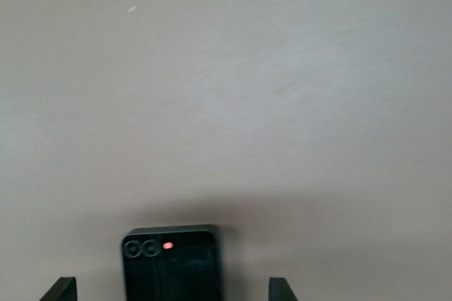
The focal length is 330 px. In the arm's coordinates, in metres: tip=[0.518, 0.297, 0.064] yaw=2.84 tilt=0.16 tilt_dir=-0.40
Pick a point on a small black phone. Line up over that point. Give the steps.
Small black phone: pixel (174, 286)
Where the gripper would land: (190, 251)
Error right in the picture ≈ -0.010 m
Error up in the picture ≈ -0.024 m
Picture right, in the arm's axes = (cos(yaw), sin(yaw)) = (cos(2.84), sin(2.84)) = (-0.955, 0.297)
Picture up, in the arm's axes = (-sin(yaw), cos(yaw)) = (-0.297, -0.955)
Move = error right * picture right + error up * picture up = -0.010 * (-0.955, 0.297) + (-0.024) * (-0.297, -0.955) = (0.017, 0.020) m
Target = tip + move = (0.518, 0.297) + (0.017, 0.020) = (0.535, 0.317) m
Length of the move = sqrt(0.017^2 + 0.020^2) = 0.026 m
Lined up already (within 0.02 m)? 0.026 >= 0.02, so no
